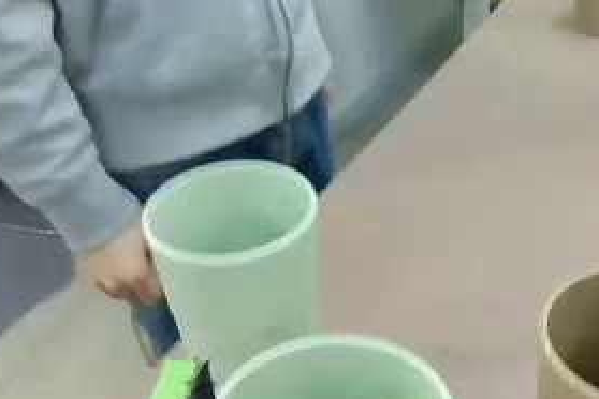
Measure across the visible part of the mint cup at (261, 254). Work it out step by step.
True size ≈ 7.9 cm
Edge pixels: (163, 290), (317, 235)
Size in pixels = √((317 - 163)² + (290 - 235)²) = 164 px
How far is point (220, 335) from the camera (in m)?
0.372
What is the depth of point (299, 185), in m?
0.399
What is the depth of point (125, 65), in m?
0.682
